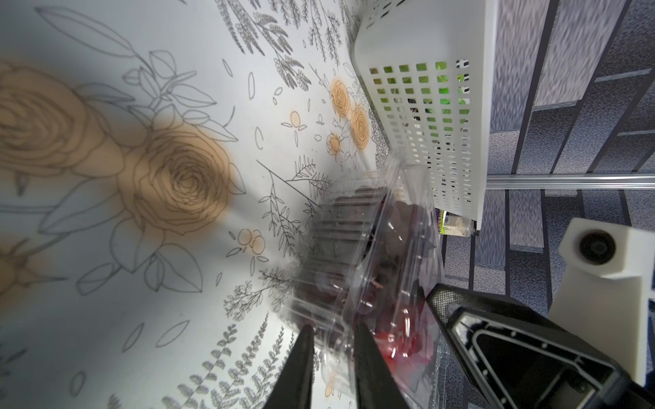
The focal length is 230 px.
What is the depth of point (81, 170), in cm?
6.9
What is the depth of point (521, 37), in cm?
43.5
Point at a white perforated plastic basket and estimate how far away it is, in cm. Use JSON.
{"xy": [424, 43], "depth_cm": 15.6}
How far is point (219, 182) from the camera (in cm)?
10.6
